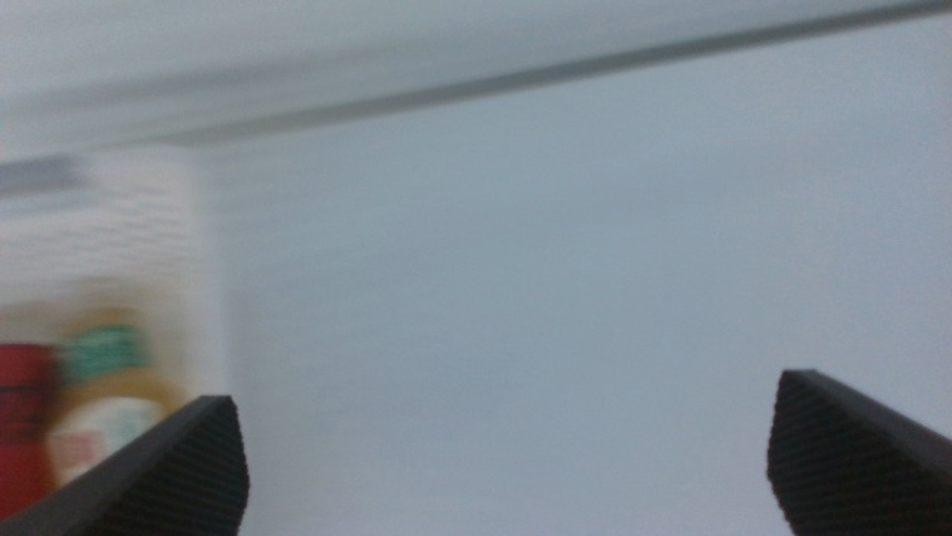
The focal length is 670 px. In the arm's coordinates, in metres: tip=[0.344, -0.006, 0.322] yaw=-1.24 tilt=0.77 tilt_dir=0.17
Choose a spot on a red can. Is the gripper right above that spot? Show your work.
Red can: at (23, 438)
Going straight down, the gripper lands at: (418, 508)
Offset right in the picture ≈ -0.211 m
Offset up in the picture ≈ 0.040 m
Picture right, in the arm's axes = (cos(yaw), sin(yaw)) = (cos(-1.24), sin(-1.24)) = (0.325, -0.946)
Picture up, in the arm's axes = (-sin(yaw), cos(yaw)) = (0.946, 0.325)
Move = offset right · picture right + offset up · picture up = -0.211 · (0.325, -0.946) + 0.040 · (0.946, 0.325) = (-0.031, 0.213) m
New position = tip + move = (0.344, -0.006) + (-0.031, 0.213) = (0.313, 0.207) m
Length of the move = √((-0.031)² + 0.213²) = 0.215 m
Lined up (within 0.02 m)? 0.215 ≥ 0.02, so no
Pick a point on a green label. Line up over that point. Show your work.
Green label: at (103, 352)
Going straight down, the gripper lands at: (418, 508)
Offset right in the picture ≈ -0.185 m
Offset up in the picture ≈ 0.092 m
Picture right, in the arm's axes = (cos(yaw), sin(yaw)) = (cos(-1.24), sin(-1.24)) = (0.325, -0.946)
Picture up, in the arm's axes = (-sin(yaw), cos(yaw)) = (0.946, 0.325)
Move = offset right · picture right + offset up · picture up = -0.185 · (0.325, -0.946) + 0.092 · (0.946, 0.325) = (0.027, 0.205) m
New position = tip + move = (0.344, -0.006) + (0.027, 0.205) = (0.371, 0.199) m
Length of the move = √(0.027² + 0.205²) = 0.207 m
Lined up already (within 0.02 m)? 0.207 ≥ 0.02, so no
